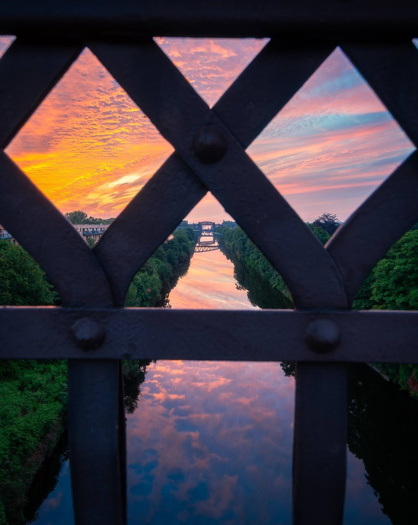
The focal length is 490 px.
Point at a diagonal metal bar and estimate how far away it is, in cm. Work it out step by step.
Location: (227, 174)
Edges: (95, 43), (341, 306)
Span in the image = √((341 − 95)² + (306 − 43)²) = 360 px
Real span ≈ 45.0 cm
Depth = focal length × real span ÷ span in the image = 490 × 45.0 ÷ 360 = 61.2 cm
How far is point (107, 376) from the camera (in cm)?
61.0
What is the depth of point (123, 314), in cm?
60.9
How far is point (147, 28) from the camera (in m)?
0.607
